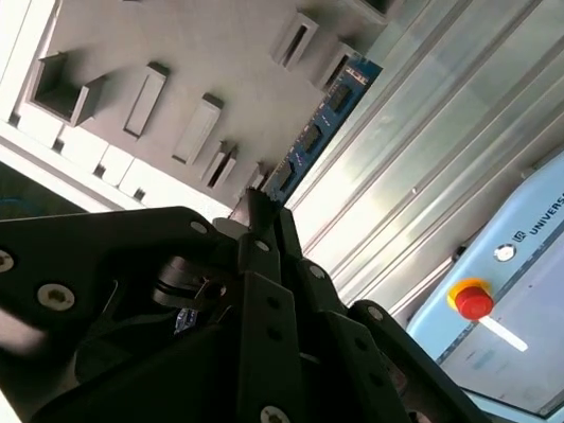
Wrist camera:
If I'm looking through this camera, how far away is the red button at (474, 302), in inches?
14.2 inches
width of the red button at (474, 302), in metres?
0.027 metres
